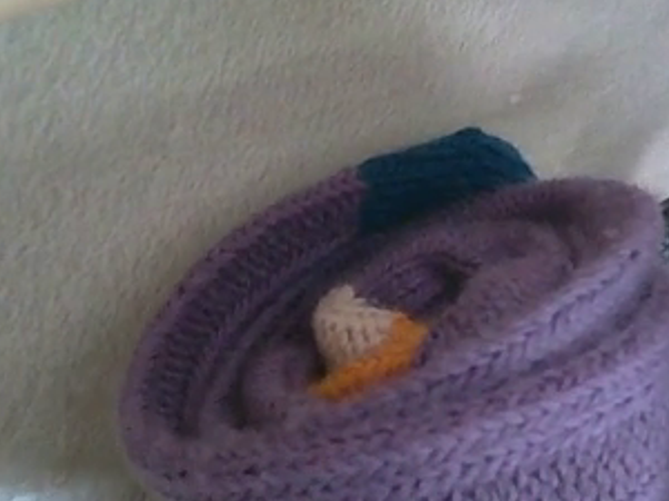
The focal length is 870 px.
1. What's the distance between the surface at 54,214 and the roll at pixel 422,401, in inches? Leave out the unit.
1.8
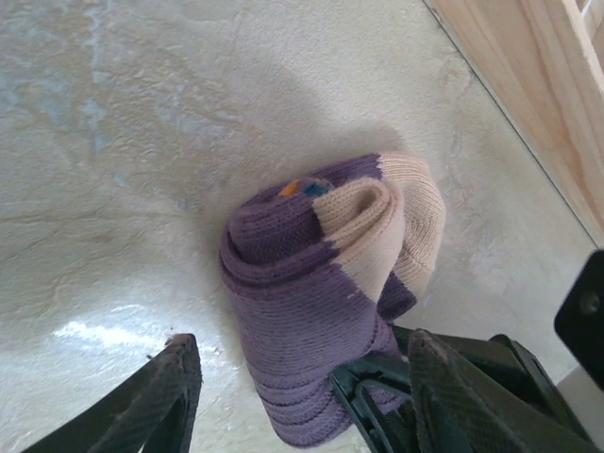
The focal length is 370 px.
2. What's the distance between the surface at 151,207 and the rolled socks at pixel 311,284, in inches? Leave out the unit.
2.3
